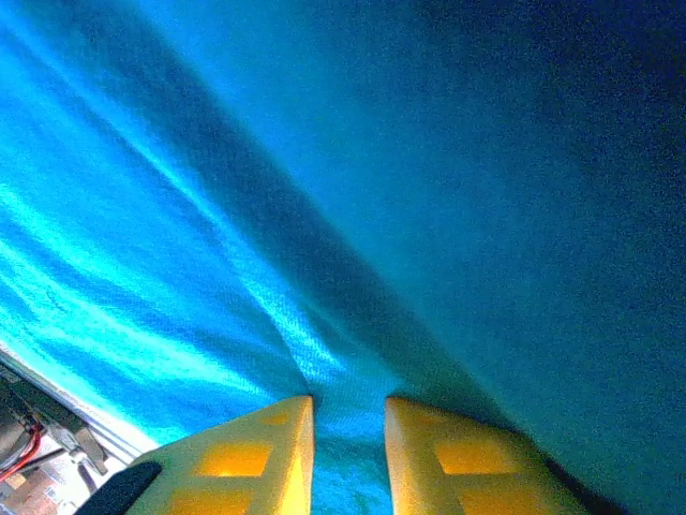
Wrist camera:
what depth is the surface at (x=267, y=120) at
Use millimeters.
62 mm.
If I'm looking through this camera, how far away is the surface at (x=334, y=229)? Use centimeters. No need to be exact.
7 cm.
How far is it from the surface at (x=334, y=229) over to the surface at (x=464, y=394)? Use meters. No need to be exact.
0.04 m.
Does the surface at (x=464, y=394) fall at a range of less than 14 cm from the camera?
Yes.
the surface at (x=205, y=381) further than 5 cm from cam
Yes.
